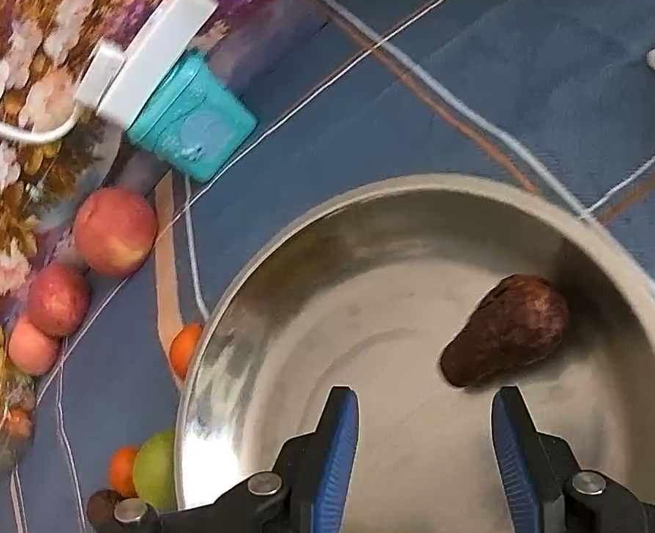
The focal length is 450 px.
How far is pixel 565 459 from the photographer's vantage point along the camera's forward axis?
0.076 m

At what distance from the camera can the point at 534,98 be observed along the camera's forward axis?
20.8 cm

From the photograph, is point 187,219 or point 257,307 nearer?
point 257,307

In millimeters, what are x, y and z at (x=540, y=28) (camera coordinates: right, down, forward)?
(123, -150, 226)

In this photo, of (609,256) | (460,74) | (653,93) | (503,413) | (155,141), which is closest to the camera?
(503,413)

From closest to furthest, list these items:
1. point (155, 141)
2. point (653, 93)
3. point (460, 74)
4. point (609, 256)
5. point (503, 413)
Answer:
point (503, 413) → point (609, 256) → point (653, 93) → point (460, 74) → point (155, 141)

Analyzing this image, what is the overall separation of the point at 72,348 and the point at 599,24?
53.2 centimetres

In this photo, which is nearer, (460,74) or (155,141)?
(460,74)

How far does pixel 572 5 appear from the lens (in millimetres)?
220

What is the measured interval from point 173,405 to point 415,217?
19.7 cm

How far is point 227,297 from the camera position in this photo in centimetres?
23.5

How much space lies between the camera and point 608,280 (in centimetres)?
12.7

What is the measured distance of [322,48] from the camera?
1.162ft

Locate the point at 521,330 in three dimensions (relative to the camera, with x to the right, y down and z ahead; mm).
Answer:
(65, 22, 141)

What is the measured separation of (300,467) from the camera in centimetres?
8.6

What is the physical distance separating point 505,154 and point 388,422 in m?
0.139

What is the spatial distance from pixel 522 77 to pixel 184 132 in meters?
0.243

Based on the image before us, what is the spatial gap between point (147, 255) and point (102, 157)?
122 millimetres

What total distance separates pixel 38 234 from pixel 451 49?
44.5 cm

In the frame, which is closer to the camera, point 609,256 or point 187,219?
point 609,256

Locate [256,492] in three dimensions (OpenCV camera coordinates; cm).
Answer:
(-1.5, 4.2, 7.7)

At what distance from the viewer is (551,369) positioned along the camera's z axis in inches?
6.05

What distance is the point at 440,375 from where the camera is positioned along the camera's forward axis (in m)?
0.183
